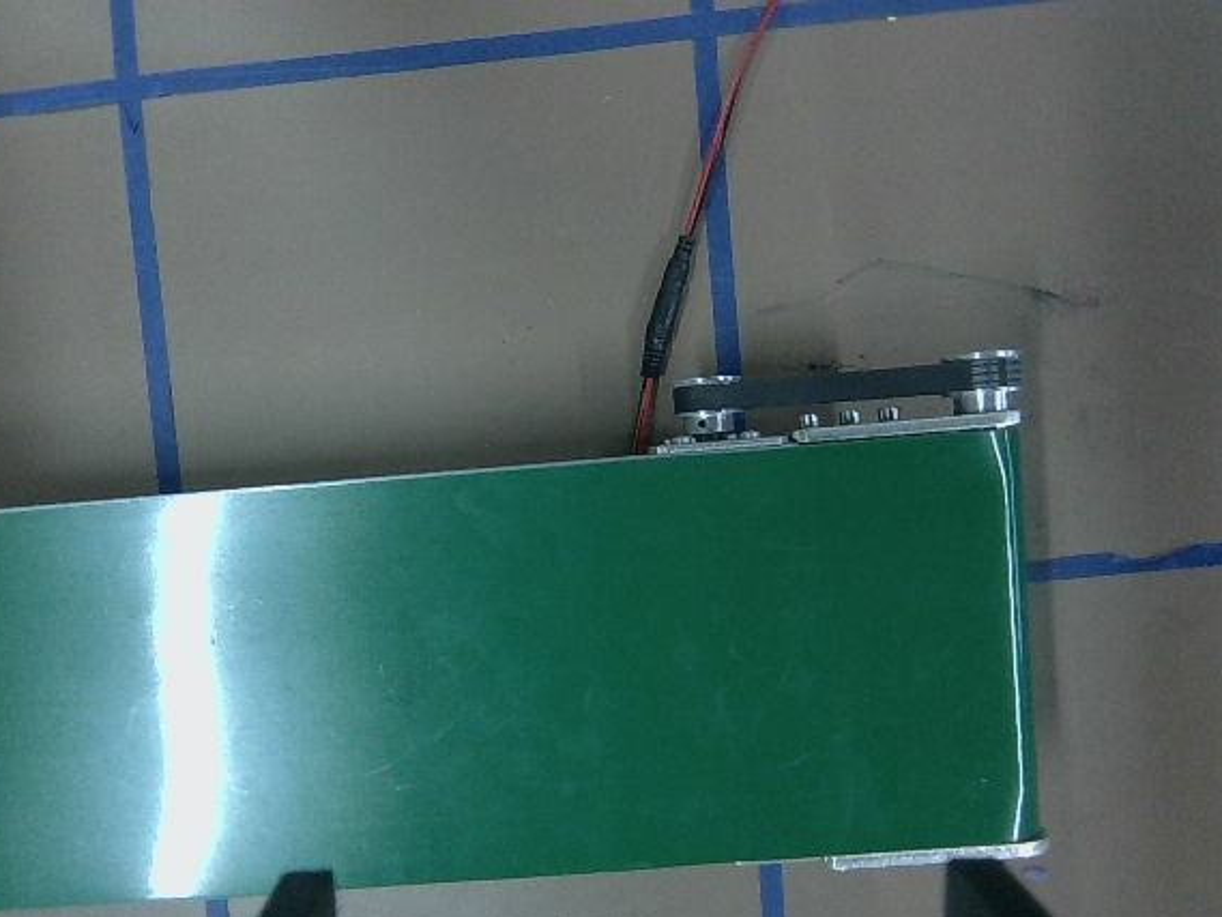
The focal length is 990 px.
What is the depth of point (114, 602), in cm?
36.9
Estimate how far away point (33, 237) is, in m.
0.424
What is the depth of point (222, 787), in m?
0.373
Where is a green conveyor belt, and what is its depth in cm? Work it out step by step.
Position in the image: (445, 686)
Edge pixels: (430, 478), (455, 881)
Size in the image = √((455 - 430)² + (881 - 478)²) = 404 px
Real size ≈ 15.1 cm
Depth = focal length × real size / size in the image = 990 × 15.1 / 404 = 37.0 cm
